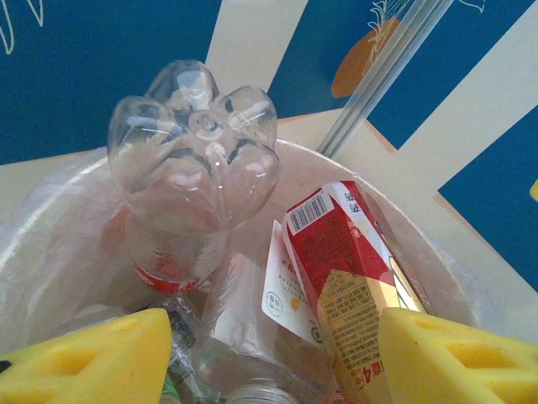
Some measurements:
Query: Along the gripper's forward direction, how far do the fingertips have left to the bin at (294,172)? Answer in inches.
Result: Roughly 6.6 inches
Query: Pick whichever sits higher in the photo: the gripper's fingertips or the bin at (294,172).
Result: The bin at (294,172)
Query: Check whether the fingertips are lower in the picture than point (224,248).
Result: Yes
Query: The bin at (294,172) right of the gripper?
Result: Yes
